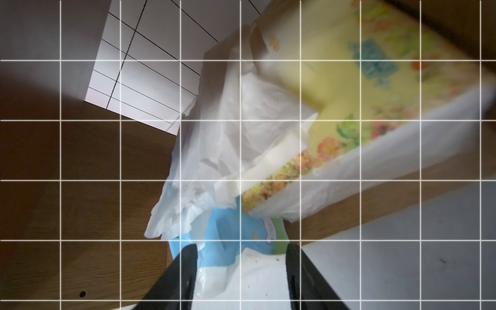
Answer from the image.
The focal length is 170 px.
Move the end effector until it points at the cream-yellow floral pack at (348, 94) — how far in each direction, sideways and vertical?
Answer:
Needs 35 mm right and 79 mm up to point at the cream-yellow floral pack at (348, 94).
